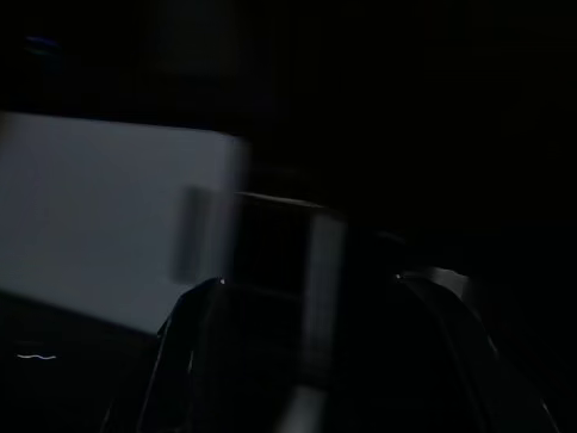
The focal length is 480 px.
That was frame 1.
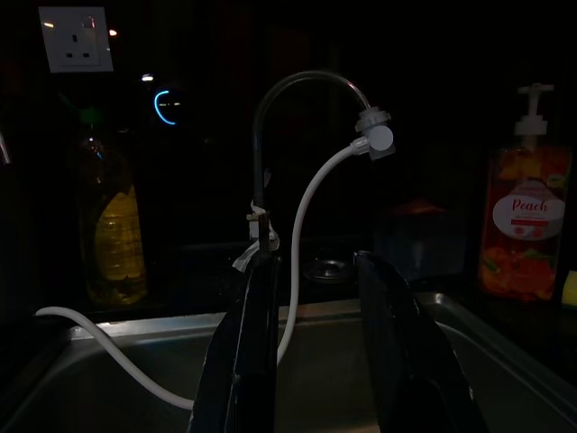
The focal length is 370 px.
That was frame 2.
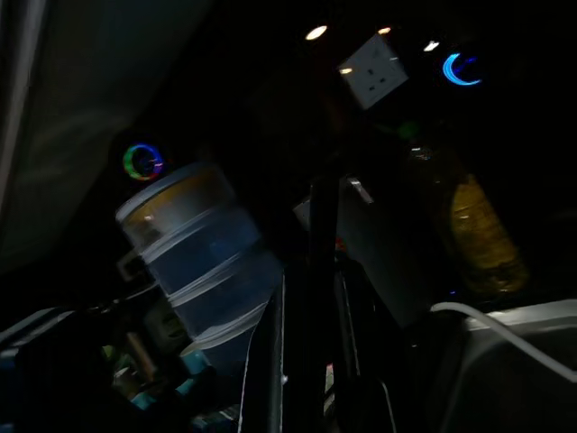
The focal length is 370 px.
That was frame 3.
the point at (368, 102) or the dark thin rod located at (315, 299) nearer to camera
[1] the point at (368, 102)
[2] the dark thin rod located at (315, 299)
2
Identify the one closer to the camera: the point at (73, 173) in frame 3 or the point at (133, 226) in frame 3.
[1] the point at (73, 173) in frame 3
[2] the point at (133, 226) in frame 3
2
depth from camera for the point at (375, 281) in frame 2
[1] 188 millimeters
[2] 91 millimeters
2
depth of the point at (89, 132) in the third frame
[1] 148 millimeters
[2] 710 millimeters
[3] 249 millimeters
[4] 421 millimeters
2
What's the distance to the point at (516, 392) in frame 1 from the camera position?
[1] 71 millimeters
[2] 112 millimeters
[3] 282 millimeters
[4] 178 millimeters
1
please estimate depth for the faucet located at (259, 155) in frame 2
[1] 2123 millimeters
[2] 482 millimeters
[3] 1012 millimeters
2
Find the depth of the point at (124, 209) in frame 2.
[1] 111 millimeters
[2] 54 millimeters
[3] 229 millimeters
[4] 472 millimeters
4
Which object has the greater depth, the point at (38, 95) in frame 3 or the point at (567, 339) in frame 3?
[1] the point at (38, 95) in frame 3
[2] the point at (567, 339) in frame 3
1
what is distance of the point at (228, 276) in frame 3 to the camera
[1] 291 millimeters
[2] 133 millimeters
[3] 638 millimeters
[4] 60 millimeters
3
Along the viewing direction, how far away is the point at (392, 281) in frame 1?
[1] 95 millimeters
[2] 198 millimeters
1
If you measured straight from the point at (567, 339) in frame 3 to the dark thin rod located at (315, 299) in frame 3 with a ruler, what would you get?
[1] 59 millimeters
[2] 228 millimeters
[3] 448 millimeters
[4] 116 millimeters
3
